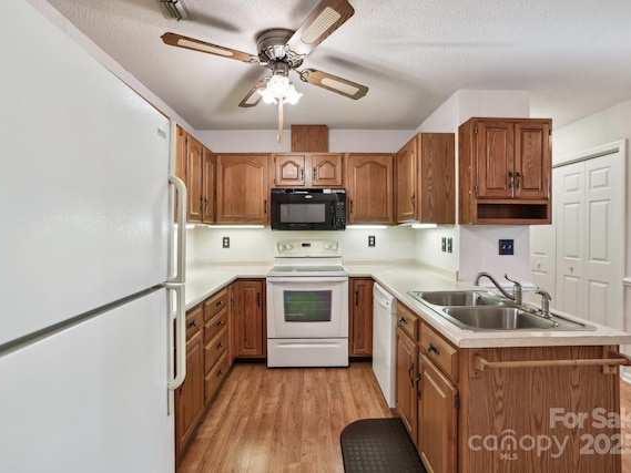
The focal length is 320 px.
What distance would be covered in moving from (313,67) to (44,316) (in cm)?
215

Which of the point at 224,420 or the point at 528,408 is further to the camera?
the point at 224,420

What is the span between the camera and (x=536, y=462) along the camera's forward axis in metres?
1.27

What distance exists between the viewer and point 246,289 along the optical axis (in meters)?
2.97

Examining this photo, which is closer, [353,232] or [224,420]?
[224,420]

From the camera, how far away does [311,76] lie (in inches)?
74.2

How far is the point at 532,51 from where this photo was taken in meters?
1.99

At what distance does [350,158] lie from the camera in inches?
128

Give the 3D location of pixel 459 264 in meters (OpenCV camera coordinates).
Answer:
(1.14, 0.22, 2.51)

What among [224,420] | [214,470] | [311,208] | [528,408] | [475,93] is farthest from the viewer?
[311,208]

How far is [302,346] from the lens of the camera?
2.90 m

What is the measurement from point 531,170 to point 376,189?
1.35 m

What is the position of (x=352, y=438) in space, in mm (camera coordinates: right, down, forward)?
(223, 1240, 1941)

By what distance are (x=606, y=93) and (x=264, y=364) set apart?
3721 millimetres

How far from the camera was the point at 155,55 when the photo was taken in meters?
2.00

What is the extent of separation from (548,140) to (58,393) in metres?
2.85

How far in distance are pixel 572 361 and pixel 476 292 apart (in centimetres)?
85

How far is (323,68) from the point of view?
220 cm

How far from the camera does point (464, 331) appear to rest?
4.24 ft

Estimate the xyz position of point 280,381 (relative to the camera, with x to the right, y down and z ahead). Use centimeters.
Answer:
(-30, 123, 266)

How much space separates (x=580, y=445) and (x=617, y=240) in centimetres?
234

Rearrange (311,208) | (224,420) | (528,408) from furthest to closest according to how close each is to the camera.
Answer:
(311,208), (224,420), (528,408)

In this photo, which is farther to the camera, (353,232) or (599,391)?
(353,232)
